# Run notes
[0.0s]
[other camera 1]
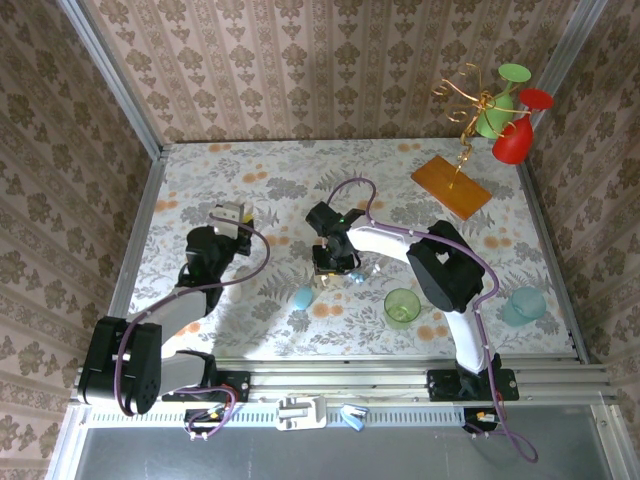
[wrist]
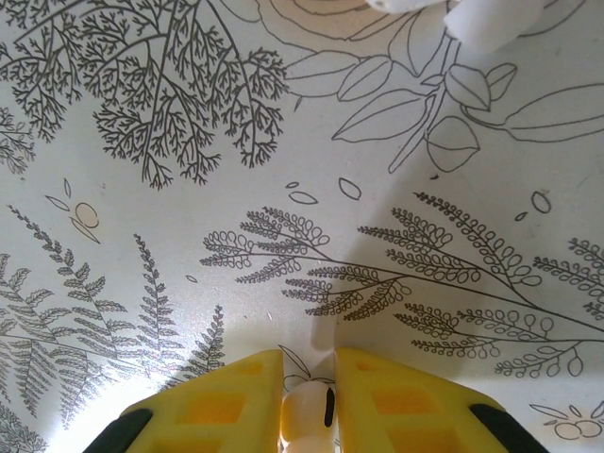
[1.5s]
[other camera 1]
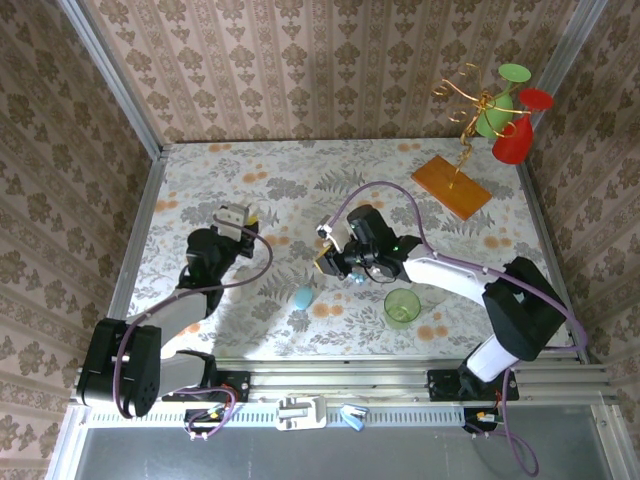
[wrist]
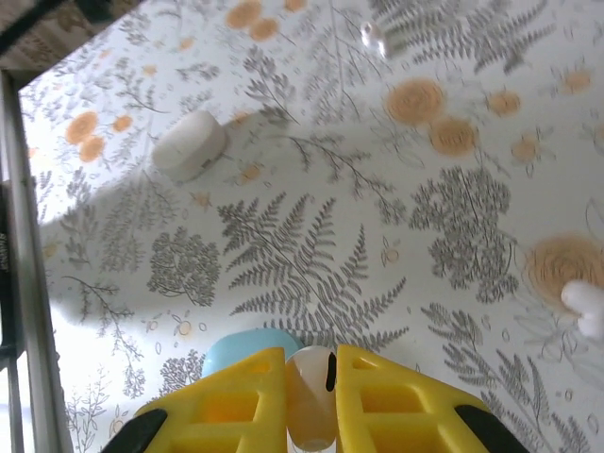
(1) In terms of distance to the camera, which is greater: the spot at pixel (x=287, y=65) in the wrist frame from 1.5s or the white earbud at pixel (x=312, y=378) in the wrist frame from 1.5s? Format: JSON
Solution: {"answer": "spot at pixel (x=287, y=65) in the wrist frame from 1.5s"}
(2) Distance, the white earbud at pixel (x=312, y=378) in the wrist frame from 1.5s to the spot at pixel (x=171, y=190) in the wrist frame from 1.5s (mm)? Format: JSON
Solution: {"answer_mm": 254}
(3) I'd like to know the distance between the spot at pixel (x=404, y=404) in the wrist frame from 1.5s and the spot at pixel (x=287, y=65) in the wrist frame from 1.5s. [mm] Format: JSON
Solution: {"answer_mm": 305}
